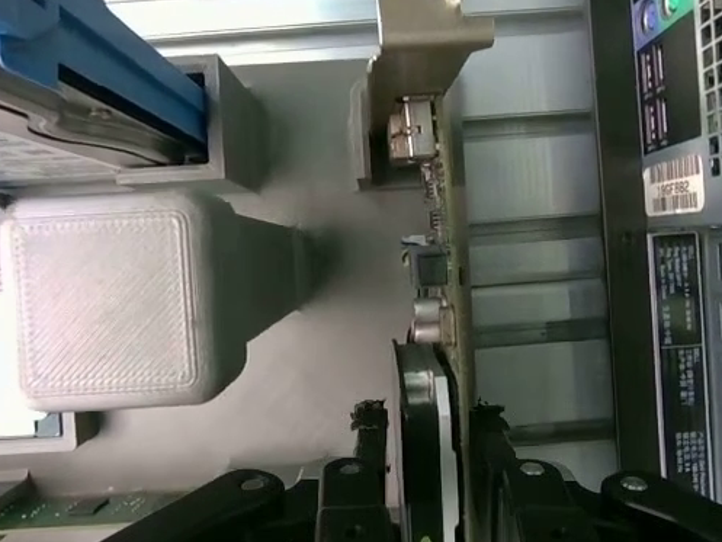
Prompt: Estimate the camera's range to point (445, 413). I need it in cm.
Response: Around 13.7 cm.

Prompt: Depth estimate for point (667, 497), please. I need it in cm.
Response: About 9.3 cm from the camera.

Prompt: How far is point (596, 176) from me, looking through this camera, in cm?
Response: About 21.2 cm.

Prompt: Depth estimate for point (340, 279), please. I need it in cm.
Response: Looks like 21.6 cm.

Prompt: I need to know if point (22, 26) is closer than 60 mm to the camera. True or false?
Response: false

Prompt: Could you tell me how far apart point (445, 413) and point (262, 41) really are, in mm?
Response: roughly 158 mm

